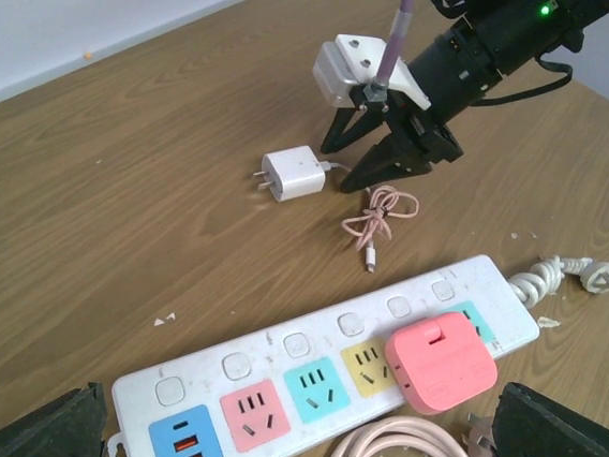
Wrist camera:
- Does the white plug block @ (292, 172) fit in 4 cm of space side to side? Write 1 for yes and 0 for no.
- 0
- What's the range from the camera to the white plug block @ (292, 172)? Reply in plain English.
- Approximately 36.1 cm.
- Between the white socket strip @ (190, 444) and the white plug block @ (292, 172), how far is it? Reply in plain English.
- Looks like 22.6 cm.
